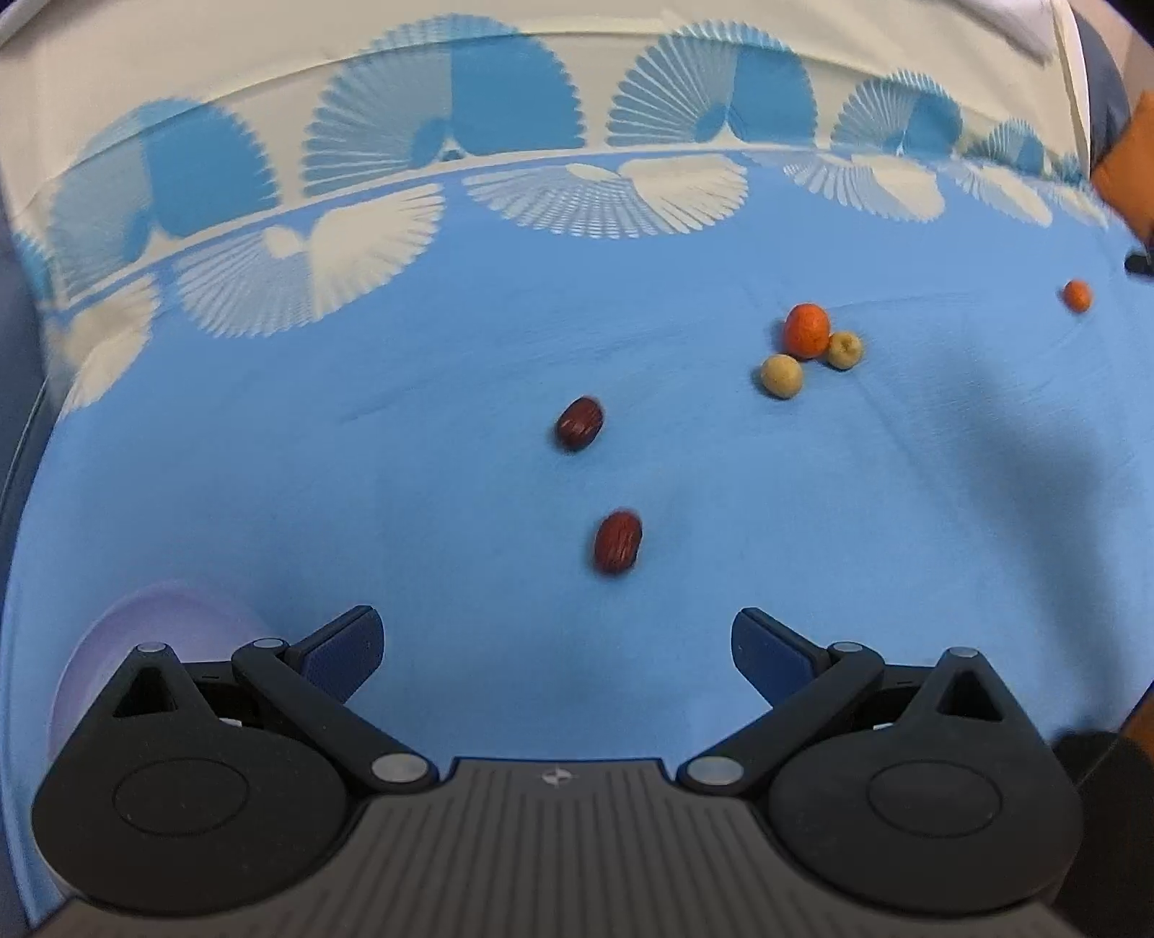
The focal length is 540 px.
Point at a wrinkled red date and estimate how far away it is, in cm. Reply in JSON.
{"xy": [619, 535], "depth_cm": 25.2}
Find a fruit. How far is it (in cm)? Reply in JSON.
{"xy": [807, 324], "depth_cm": 31.2}
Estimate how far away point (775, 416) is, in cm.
30.3
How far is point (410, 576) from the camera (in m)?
0.261
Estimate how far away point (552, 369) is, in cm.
33.0
